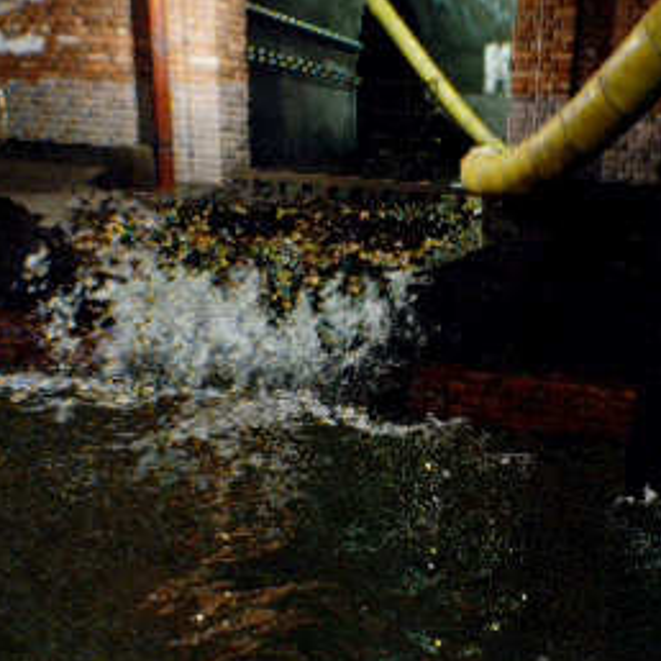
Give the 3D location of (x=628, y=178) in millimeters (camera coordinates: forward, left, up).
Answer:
(7762, -2932, 1493)

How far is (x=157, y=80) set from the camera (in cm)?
933

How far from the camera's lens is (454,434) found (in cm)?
663

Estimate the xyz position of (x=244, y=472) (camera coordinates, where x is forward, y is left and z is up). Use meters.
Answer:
(7.77, 0.72, -1.33)

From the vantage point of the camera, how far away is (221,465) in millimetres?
7862

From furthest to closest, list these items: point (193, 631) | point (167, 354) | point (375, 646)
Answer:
point (193, 631), point (167, 354), point (375, 646)

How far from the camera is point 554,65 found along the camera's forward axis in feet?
25.6

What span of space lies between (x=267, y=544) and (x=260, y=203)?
4019 mm

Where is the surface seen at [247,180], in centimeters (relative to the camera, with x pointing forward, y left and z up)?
(1021, 85, 169)

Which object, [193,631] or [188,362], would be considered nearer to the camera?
[188,362]

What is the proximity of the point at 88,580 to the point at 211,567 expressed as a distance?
48.9 inches

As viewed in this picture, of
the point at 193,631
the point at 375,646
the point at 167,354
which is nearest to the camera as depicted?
the point at 375,646

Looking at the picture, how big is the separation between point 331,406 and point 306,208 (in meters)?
3.30

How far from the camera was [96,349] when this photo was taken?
7.91 m

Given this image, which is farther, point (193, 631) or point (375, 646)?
point (193, 631)

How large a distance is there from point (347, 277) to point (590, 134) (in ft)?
7.21

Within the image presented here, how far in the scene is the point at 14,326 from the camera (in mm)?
8218

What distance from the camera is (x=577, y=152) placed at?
571 cm

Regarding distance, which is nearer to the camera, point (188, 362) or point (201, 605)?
point (188, 362)

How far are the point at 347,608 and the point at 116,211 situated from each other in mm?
4362

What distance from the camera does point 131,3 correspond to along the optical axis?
9.67 metres

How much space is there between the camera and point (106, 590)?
8458mm

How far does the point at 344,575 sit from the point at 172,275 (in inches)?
121
